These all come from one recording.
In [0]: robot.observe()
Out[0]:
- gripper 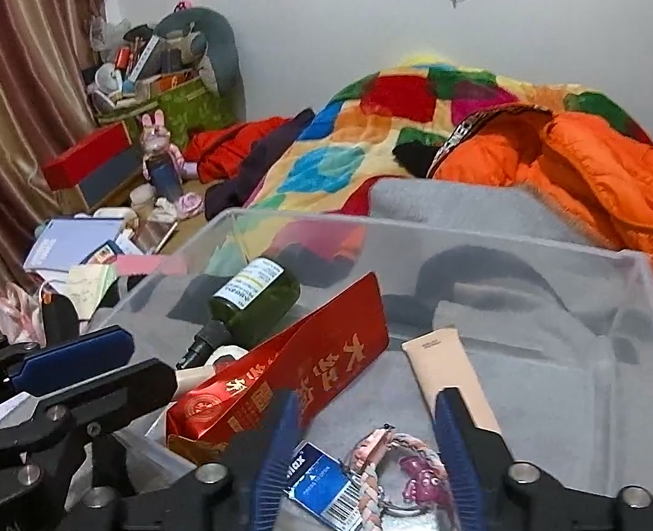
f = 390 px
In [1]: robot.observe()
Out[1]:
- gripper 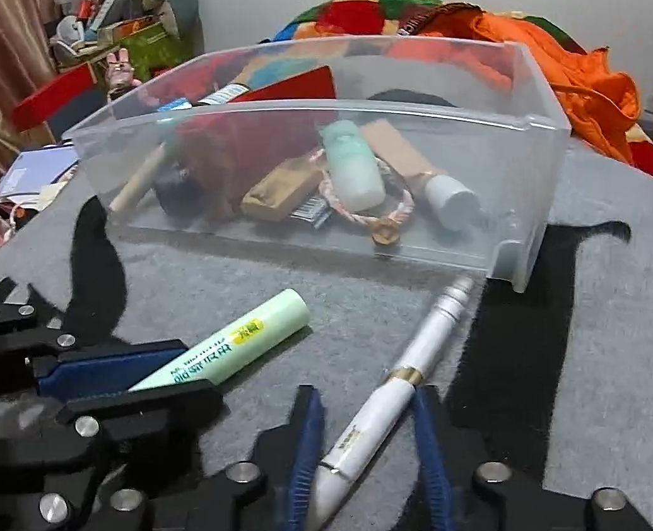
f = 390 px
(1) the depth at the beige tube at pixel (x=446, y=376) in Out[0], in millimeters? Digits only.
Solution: 191
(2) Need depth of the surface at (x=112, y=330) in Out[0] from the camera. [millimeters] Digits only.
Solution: 154
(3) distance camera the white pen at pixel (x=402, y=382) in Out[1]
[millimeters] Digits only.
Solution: 119
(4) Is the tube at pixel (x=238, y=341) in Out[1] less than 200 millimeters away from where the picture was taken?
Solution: Yes.
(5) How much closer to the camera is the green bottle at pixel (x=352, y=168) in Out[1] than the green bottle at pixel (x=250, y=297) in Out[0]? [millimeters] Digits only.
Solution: 90
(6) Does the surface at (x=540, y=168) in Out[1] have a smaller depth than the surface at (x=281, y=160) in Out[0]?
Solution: Yes.
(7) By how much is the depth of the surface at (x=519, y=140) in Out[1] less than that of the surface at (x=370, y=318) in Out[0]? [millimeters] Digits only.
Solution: 101
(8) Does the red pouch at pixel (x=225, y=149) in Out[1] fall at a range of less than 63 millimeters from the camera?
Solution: No.
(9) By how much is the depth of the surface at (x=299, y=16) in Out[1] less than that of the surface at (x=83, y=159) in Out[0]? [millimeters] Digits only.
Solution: 197
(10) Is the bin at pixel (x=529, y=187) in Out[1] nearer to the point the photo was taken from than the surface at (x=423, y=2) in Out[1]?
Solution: Yes.
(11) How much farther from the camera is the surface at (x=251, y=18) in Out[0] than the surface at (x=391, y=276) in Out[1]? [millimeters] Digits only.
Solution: 1362
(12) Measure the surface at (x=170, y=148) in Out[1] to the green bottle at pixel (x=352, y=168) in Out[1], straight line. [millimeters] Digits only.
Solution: 88
